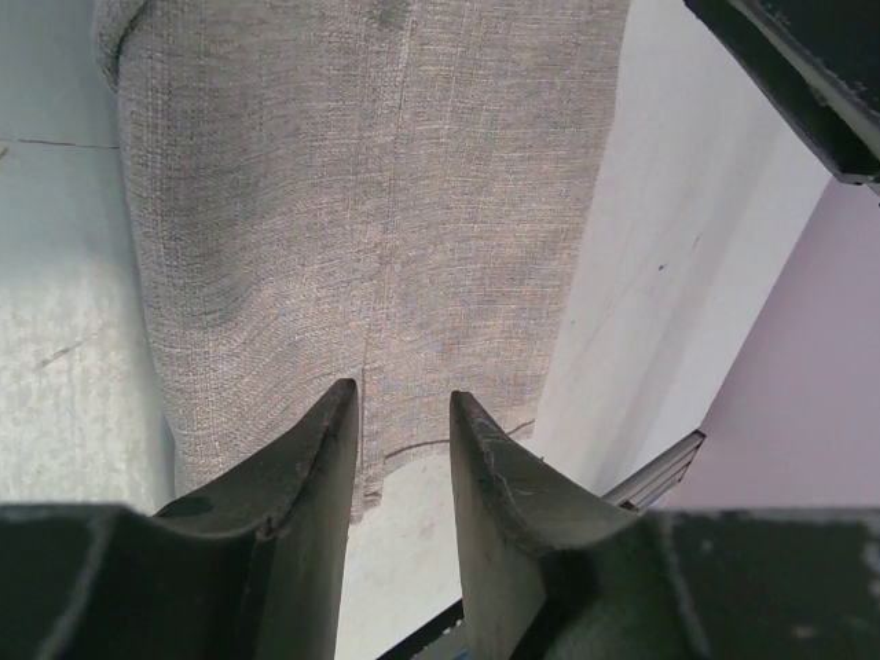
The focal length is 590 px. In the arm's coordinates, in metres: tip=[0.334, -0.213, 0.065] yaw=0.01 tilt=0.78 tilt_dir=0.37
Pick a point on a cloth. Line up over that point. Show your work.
Cloth: at (363, 136)
Spot straight below the gripper: (290, 321)
Error right in the image: about 0.034 m
Error up in the image: about 0.048 m
Image right, in the arm's axes = (cos(yaw), sin(yaw)) = (cos(0.01), sin(0.01)) = (1.000, 0.010)
Image up, in the arm's axes = (-sin(yaw), cos(yaw)) = (-0.010, 1.000)
Move = error right * image right + error up * image up = 0.034 * (1.000, 0.010) + 0.048 * (-0.010, 1.000) = (0.034, 0.048) m
Goal = tip + move = (0.334, -0.213) + (0.034, 0.048) = (0.368, -0.165) m
Distance to move = sqrt(0.034^2 + 0.048^2) = 0.059 m
Lined up to begin with (within 0.02 m)? 0.059 >= 0.02, so no
